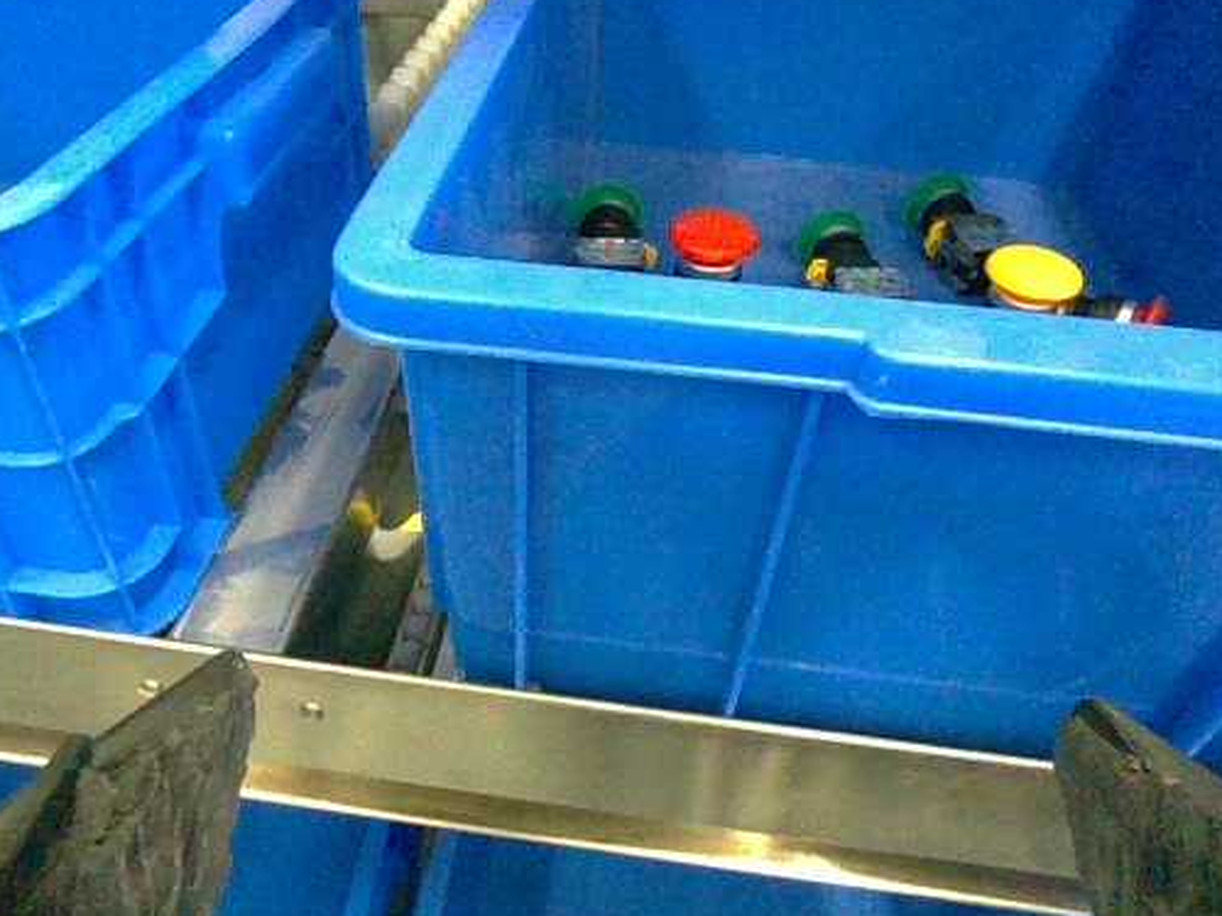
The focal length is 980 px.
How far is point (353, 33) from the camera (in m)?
0.446
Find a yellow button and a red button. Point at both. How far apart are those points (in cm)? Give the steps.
Yellow button: pixel (1034, 273), depth ≈ 44.9 cm
Red button: pixel (713, 236), depth ≈ 44.9 cm
Offset in the image plane ≈ 15.0 cm
Depth offset = 44.9 − 44.9 = 0.0 cm
Distance = √(offset in the image plane² + depth offset²) = √(15.0² + 0.0²) = 15.0 cm
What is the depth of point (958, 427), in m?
0.211
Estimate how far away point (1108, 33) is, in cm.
57.1
